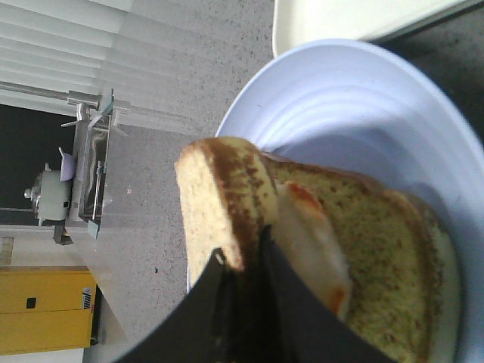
> Find: distance between gripper tips and the egg seen at (302, 227). Tell me briefly.
It's 0.029 metres.
> How much should the claw move across and up or down to aim at the bread seen at (218, 193)? Tell me briefly.
That's 0.009 metres left and 0.029 metres up.
